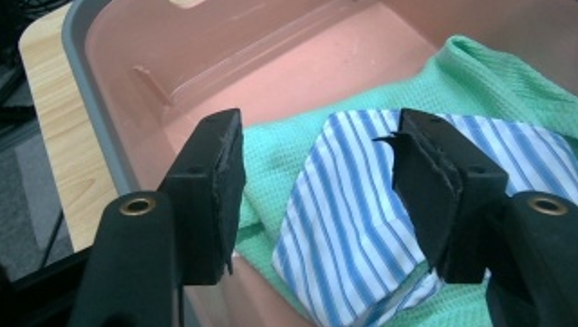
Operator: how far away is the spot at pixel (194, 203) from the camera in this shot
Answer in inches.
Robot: Approx. 3.2 in.
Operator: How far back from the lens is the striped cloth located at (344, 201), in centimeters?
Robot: Approx. 18.4 cm.
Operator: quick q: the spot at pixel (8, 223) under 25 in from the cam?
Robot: No.
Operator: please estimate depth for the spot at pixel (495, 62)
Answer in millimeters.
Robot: Approx. 192 mm.
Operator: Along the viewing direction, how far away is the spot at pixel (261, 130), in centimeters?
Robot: Approx. 20.6 cm.
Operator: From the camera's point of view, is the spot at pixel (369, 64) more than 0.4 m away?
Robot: No.
